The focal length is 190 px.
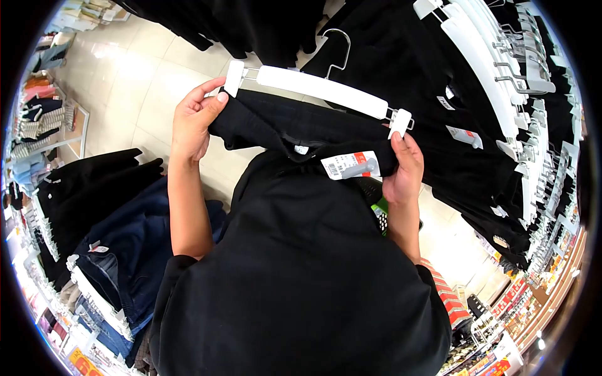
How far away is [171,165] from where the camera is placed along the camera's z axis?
0.254 meters

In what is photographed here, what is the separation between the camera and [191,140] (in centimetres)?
24.1

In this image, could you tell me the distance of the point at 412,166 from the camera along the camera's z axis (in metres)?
0.247

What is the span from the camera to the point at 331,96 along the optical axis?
25.7cm

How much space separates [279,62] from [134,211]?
0.950 meters

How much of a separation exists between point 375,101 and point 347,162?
0.106 meters

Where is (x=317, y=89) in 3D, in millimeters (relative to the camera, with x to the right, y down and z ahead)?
(28, -137, 256)

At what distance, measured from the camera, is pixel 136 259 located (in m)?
0.456

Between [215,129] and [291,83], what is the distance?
0.136 meters

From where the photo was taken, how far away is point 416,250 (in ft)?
1.053

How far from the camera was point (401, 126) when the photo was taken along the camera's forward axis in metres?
0.256

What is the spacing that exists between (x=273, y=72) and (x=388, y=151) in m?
0.210

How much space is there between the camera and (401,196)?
0.275 metres

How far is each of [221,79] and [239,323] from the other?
314 millimetres

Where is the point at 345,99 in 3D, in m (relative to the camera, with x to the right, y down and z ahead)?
(0.068, -0.123, 0.257)

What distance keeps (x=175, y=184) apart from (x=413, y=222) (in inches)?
16.02

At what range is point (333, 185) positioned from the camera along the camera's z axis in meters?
0.314

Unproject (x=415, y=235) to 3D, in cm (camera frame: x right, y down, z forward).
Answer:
(22.3, 9.7, 31.0)
